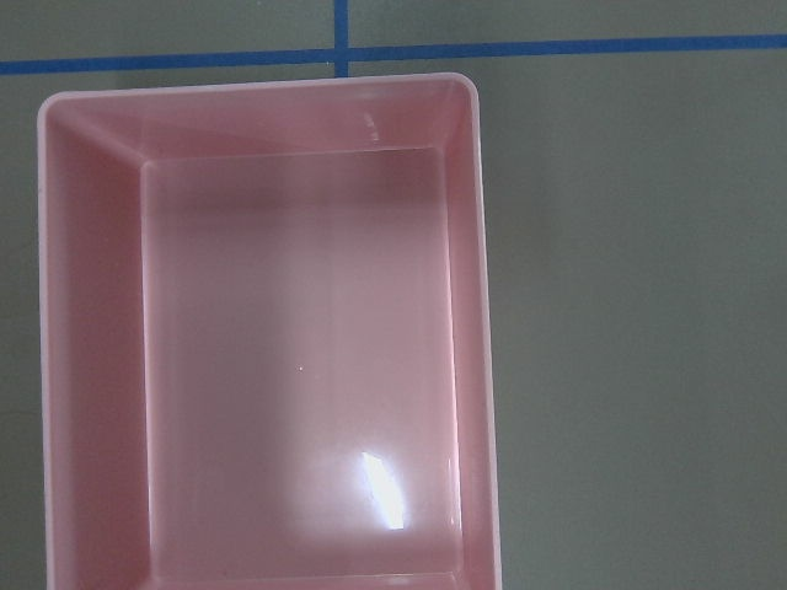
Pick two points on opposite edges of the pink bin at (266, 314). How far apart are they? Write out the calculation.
Actual size ≈ 24.6 cm
Edge pixels: (42, 344), (488, 331)
Size in the image = sqrt((488 - 42)^2 + (344 - 331)^2) = 446 px
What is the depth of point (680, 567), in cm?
40.1
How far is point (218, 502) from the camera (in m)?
0.405
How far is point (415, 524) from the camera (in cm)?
40.3
